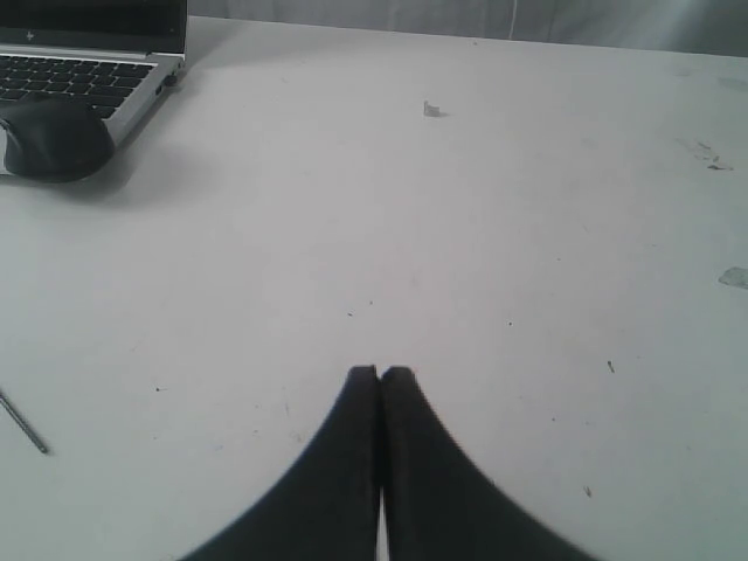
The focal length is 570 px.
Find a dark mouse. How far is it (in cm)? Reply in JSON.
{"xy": [61, 140], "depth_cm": 36.8}
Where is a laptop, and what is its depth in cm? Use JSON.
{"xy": [110, 55], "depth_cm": 52.0}
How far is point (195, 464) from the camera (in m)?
0.243
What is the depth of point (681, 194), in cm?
42.6
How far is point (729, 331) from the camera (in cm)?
32.0
